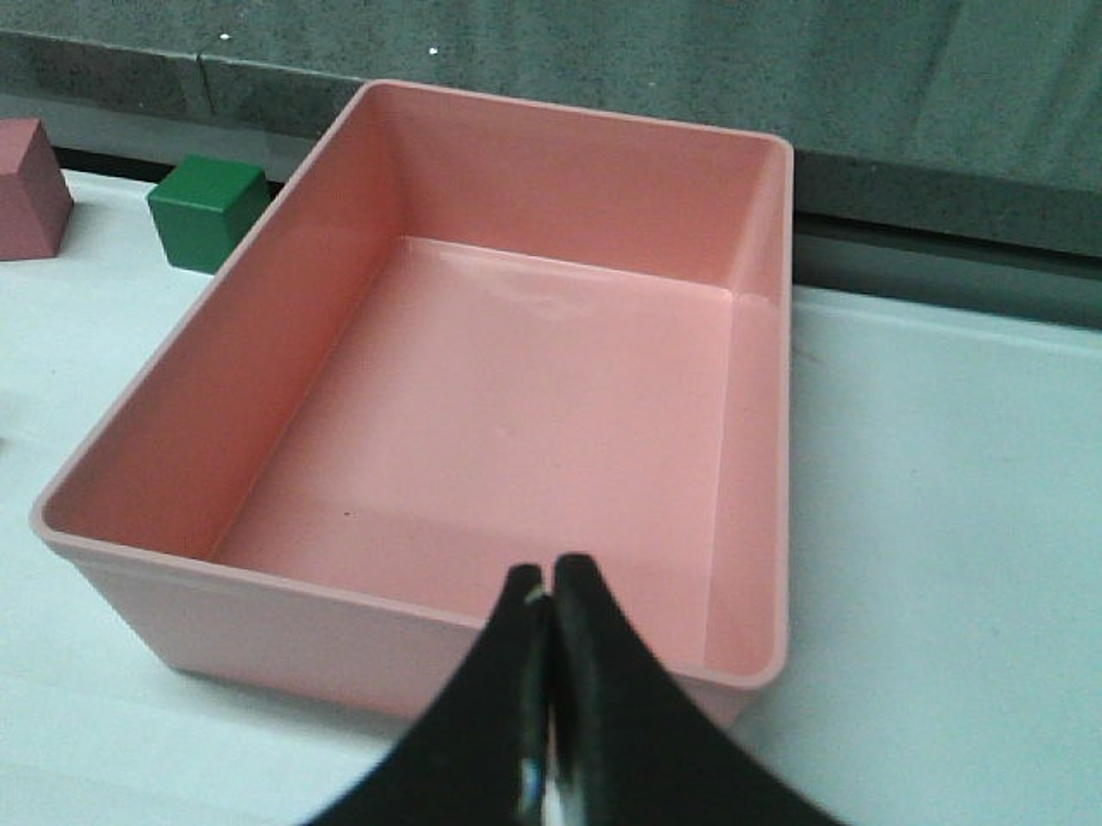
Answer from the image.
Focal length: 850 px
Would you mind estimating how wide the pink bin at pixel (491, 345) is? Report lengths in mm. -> Probably around 237 mm.
